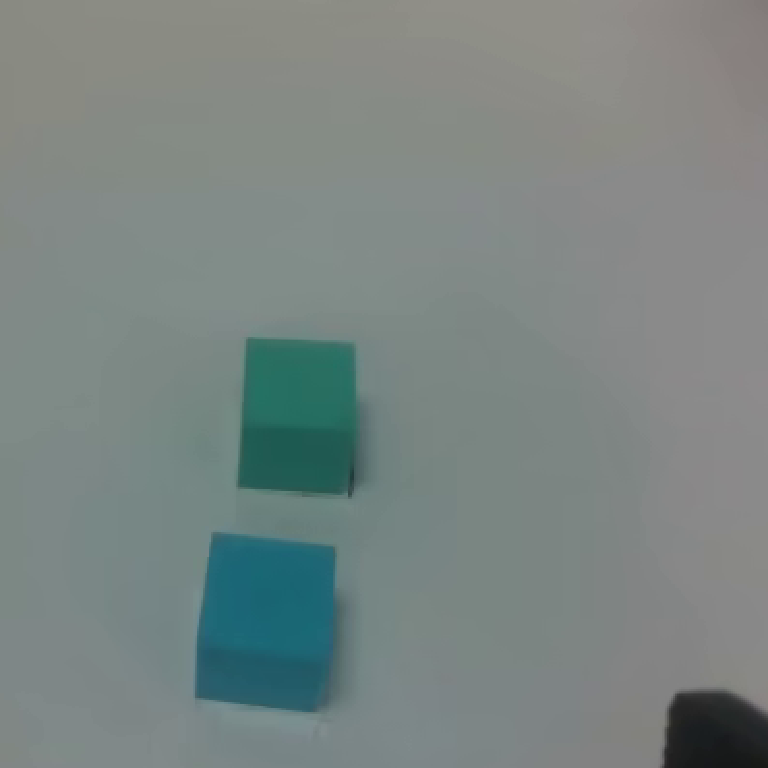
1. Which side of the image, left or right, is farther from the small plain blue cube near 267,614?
Right
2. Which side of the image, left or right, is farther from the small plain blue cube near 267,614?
Right
